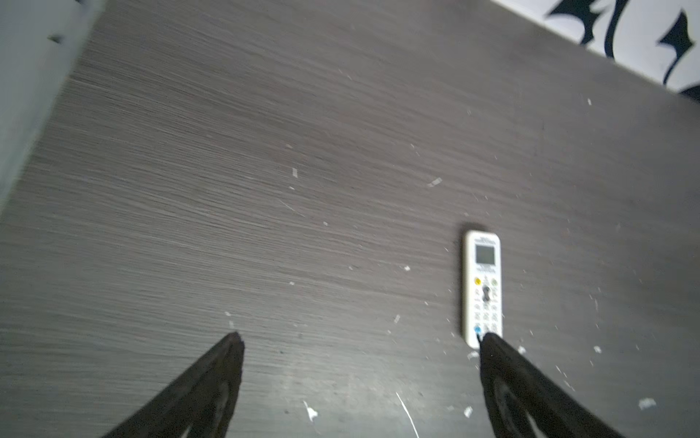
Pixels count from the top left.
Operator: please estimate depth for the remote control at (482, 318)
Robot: 31.0 cm
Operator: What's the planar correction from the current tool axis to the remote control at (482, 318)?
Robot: 15.9 cm to the right and 16.7 cm down
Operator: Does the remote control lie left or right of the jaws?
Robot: Right
